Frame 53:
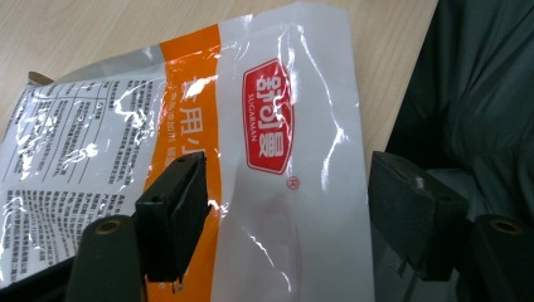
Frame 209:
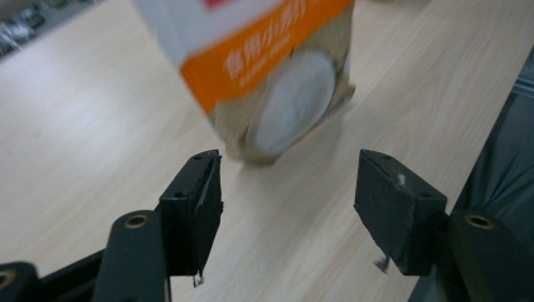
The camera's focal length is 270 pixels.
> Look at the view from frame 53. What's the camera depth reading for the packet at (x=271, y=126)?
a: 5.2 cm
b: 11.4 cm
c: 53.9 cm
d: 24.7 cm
b
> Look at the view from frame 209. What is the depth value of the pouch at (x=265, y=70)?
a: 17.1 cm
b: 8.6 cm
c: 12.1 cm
a
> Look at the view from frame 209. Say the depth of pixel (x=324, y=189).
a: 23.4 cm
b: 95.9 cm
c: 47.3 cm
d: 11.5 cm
a
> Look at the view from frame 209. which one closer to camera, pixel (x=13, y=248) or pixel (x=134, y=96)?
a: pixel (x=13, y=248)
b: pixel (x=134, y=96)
a
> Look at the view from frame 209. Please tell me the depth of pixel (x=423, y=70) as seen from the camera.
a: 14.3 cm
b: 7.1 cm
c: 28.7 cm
c
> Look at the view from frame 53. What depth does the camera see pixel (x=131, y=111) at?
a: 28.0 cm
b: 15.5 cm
b
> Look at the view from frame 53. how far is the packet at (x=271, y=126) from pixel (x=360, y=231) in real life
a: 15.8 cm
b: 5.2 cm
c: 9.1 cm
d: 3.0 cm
b
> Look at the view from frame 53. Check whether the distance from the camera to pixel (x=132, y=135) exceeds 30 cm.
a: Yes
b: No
b
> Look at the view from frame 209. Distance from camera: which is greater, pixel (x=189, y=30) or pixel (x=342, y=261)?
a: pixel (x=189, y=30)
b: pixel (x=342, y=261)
b
